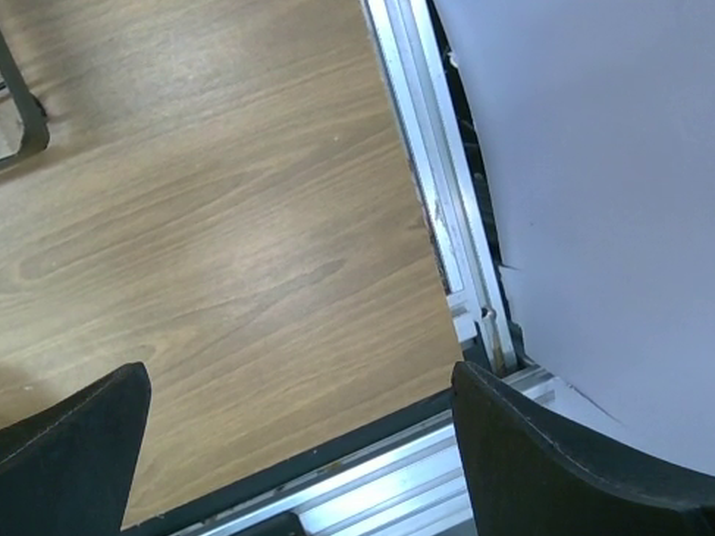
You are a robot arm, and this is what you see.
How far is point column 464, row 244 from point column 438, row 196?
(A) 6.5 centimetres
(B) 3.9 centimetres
A
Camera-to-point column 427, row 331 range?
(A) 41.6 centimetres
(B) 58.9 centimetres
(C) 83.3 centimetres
A
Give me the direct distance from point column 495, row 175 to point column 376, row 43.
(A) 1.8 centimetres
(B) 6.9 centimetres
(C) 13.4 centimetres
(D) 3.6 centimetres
C
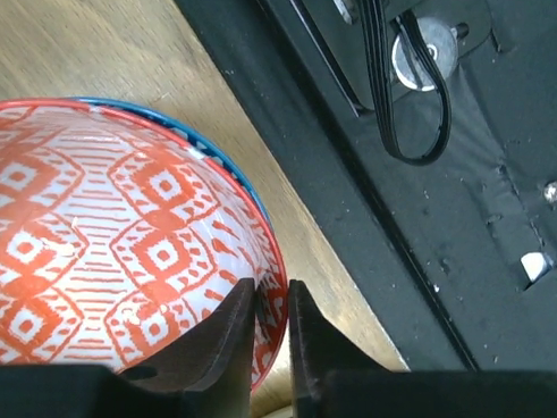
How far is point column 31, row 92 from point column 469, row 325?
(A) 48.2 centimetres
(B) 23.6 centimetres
B
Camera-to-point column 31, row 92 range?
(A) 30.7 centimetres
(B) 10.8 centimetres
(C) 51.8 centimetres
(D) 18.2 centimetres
D
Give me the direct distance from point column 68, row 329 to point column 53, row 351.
0.9 centimetres.
